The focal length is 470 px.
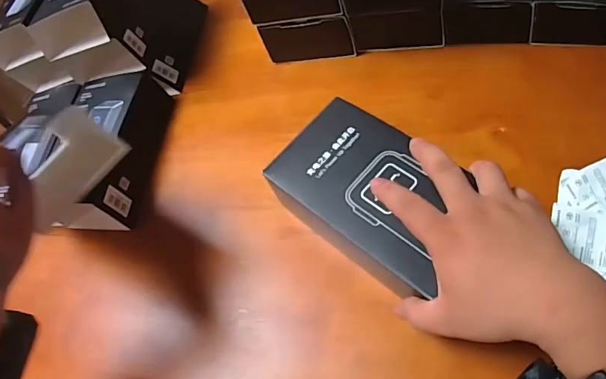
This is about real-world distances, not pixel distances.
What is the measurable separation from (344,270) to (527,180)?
186 millimetres

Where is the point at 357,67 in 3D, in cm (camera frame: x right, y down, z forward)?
(6.3, -13.6, 50.7)

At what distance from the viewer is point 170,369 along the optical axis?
0.390 metres

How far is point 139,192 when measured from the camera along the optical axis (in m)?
0.494

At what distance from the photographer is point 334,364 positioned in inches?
14.13

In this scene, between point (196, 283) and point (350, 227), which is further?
point (196, 283)

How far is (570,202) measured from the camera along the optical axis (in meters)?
0.360

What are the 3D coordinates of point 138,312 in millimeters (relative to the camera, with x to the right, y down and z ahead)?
(-161, 121, 425)

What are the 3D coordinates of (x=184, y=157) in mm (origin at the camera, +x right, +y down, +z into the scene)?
(-132, -36, 504)

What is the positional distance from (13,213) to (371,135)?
28.6 centimetres

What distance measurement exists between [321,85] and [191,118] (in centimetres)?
15.8

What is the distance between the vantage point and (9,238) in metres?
0.277

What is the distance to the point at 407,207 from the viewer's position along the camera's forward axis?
0.323 metres

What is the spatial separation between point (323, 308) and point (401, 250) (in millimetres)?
100

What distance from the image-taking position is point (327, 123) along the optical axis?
1.305ft

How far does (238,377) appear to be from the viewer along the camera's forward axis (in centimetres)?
37.5

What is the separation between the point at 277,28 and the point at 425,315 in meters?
0.347

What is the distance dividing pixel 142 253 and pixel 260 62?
0.267 m

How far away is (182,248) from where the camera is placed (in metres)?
0.450
